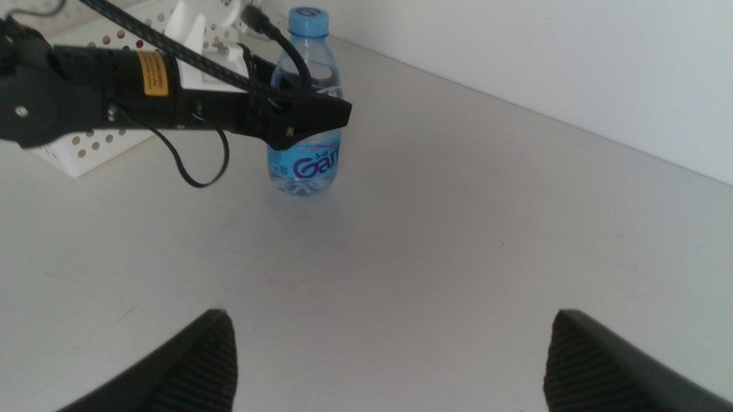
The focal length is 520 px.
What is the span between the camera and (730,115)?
483 millimetres

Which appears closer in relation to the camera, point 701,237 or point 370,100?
point 701,237

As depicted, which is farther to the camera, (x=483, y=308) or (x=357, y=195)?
(x=357, y=195)

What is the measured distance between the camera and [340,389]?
362 mm

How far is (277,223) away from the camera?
1.588ft

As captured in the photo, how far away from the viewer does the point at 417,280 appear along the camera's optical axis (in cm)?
43.3

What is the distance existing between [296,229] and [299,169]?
55mm

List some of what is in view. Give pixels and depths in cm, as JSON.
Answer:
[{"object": "bottle", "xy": [308, 164], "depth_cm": 46.9}]

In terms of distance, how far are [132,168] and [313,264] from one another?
240mm

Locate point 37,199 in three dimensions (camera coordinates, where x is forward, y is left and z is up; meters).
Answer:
(0.509, 0.322, 0.006)

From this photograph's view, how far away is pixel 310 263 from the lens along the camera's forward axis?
1.467 ft

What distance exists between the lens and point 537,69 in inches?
22.95

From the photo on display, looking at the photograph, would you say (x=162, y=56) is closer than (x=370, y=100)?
Yes

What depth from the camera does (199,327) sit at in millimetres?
103

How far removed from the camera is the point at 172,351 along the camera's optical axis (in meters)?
0.093

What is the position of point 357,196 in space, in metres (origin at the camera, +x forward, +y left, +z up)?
(0.511, 0.009, 0.009)

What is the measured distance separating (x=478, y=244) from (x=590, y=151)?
0.638ft

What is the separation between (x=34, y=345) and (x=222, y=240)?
0.524 feet
